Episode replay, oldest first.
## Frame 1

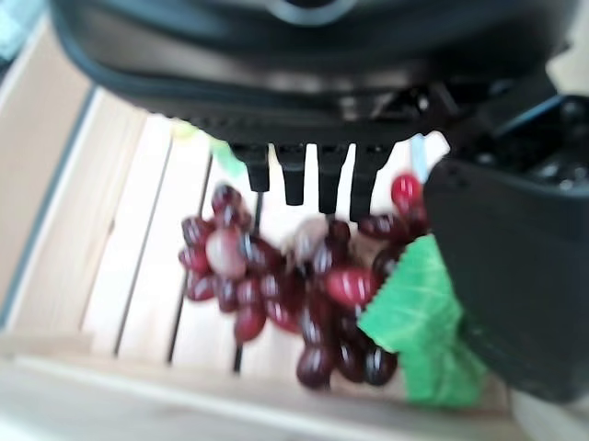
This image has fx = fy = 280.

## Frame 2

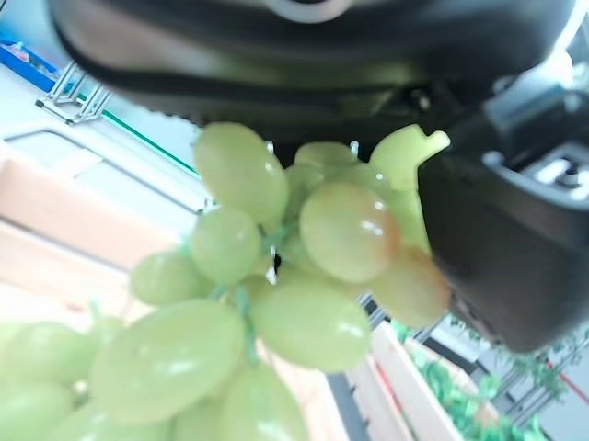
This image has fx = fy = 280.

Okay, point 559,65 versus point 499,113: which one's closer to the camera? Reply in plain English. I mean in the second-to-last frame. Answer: Looks like point 499,113.
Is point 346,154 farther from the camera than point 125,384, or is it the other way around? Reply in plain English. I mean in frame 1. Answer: Point 125,384 is the more distant one.
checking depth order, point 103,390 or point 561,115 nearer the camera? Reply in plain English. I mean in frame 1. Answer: Point 561,115 sits closer.
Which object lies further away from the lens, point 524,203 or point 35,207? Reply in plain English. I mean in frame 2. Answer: That would be point 35,207.
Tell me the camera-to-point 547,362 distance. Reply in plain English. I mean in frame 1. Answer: 0.069 m, roughly.
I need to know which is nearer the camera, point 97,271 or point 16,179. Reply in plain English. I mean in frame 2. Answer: Point 16,179 is closer to the camera.
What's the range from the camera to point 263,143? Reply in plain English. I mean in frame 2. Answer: Somewhere near 0.072 m.
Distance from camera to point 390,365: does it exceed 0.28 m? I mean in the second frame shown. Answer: Yes.
